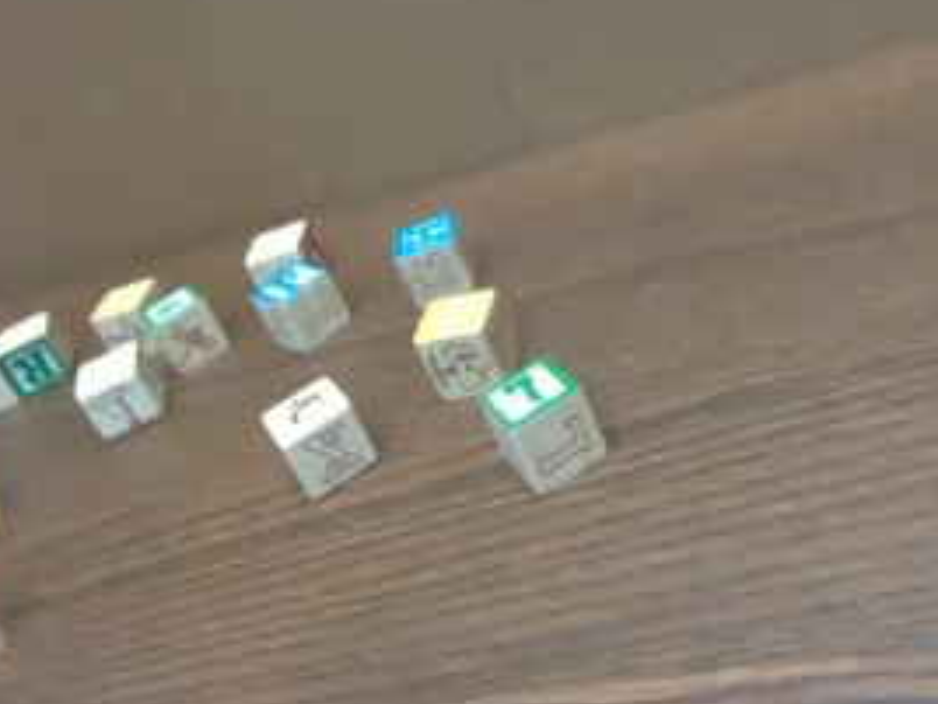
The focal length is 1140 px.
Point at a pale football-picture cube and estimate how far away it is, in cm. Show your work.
Position in the image: (316, 429)
Edges: (295, 396), (347, 479)
Size in the image = sqrt((347 - 295)**2 + (479 - 396)**2) = 98 px
Real size ~ 3.8 cm
Depth = focal length * real size / size in the image = 1140 * 3.8 / 98 = 44.2 cm
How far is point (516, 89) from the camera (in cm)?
63.9
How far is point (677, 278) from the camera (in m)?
0.480
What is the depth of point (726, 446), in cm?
38.0
